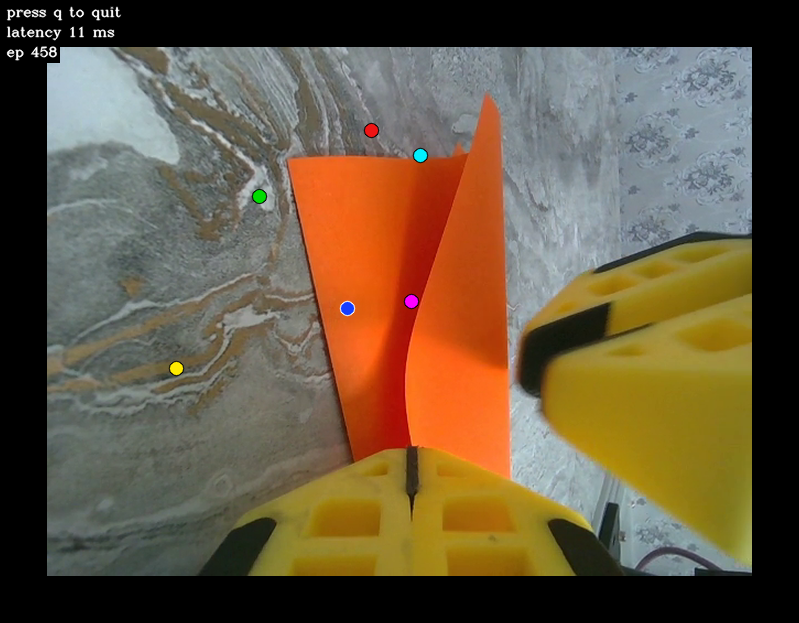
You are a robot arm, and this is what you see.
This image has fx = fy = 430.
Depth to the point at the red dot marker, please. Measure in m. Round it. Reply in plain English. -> 0.10 meters, roughly.
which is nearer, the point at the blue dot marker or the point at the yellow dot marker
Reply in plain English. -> That would be the point at the yellow dot marker.
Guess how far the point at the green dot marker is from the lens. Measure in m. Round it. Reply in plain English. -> Depth: 0.08 meters.
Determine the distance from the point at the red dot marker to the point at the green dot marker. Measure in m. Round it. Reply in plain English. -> Close to 0.04 meters.
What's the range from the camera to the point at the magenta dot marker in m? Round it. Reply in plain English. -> 0.11 meters or so.
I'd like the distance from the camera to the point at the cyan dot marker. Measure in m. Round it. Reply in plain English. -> It's 0.12 meters away.
